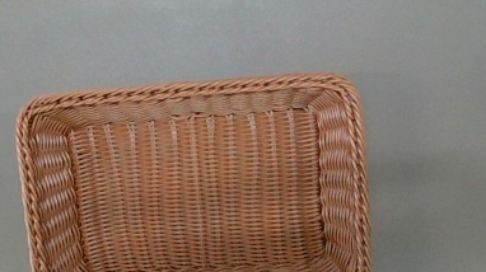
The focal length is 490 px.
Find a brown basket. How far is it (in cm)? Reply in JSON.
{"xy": [195, 201], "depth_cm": 54.8}
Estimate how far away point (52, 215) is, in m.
0.52
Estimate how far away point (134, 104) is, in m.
0.50
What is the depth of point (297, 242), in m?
0.55
